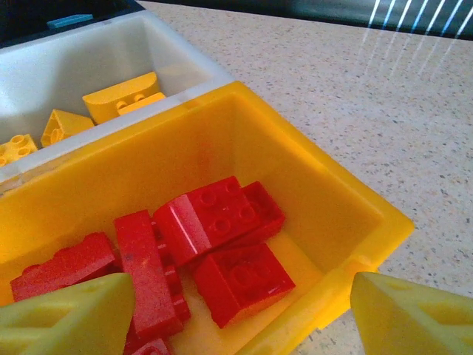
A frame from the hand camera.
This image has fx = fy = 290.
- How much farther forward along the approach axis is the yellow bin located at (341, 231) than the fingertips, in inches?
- 1.8 inches.
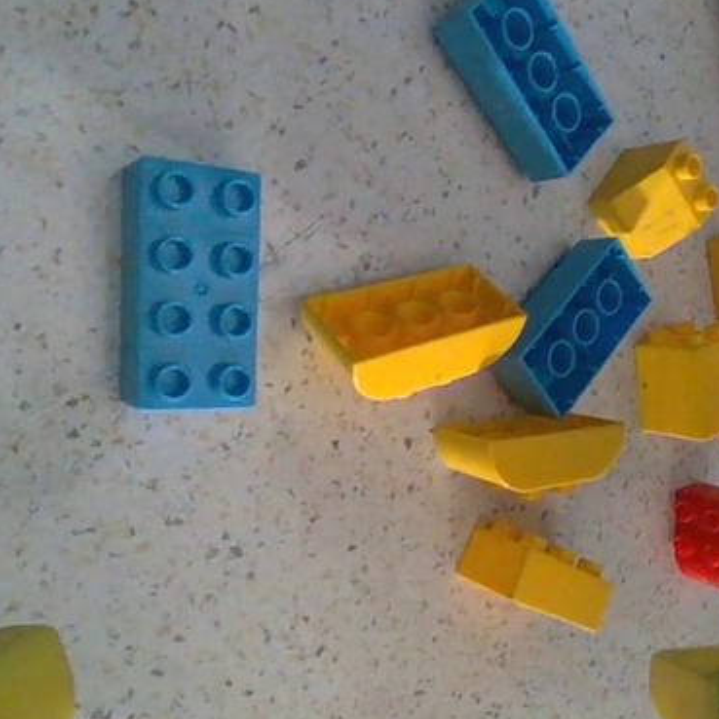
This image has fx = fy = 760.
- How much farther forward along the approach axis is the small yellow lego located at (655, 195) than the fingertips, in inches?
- 8.7 inches.
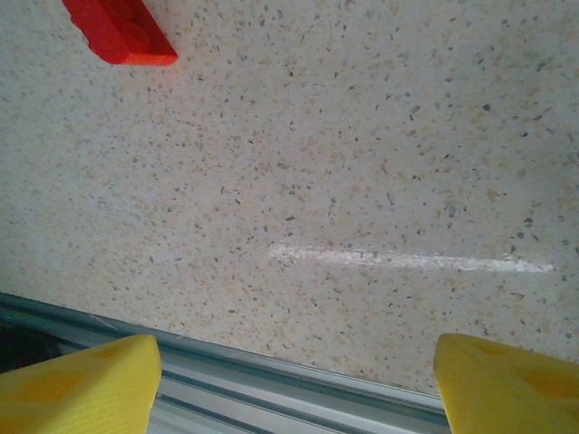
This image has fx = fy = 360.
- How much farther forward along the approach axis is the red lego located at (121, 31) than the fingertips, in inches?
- 4.8 inches.
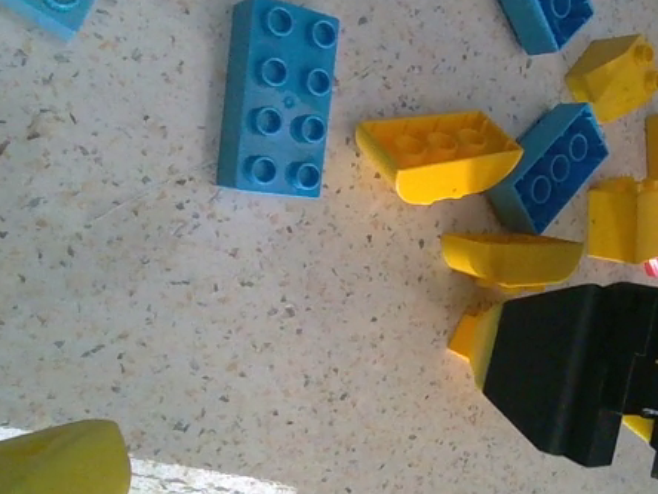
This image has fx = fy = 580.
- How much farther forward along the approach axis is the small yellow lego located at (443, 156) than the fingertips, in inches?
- 6.0 inches.
